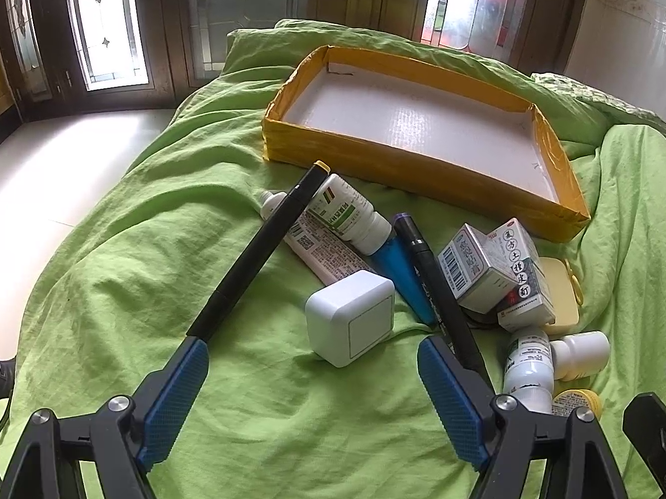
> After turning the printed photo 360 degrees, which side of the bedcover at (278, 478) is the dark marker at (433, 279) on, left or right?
Right.
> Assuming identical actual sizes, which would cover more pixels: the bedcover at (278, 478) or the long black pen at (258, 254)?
The bedcover.
